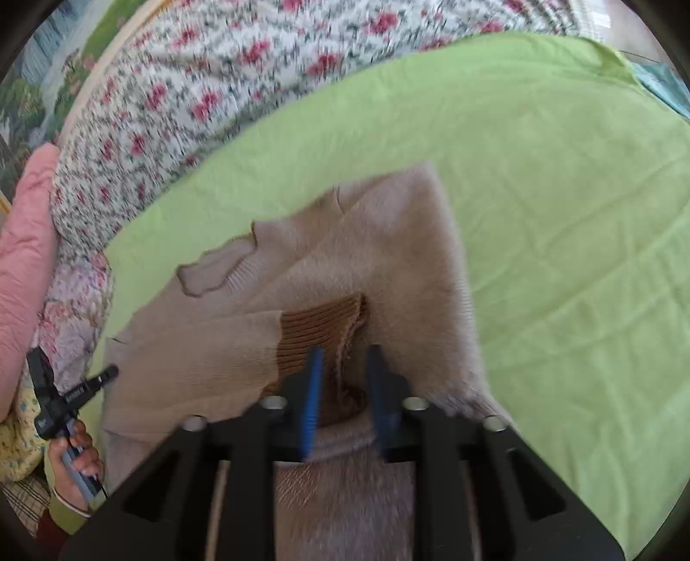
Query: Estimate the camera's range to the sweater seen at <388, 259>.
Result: 6.1 in
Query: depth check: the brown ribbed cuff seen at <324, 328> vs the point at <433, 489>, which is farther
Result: The brown ribbed cuff seen at <324, 328>
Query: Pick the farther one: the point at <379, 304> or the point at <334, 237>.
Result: The point at <334, 237>
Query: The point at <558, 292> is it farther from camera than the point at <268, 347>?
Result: No
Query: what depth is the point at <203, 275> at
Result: 11.4 in
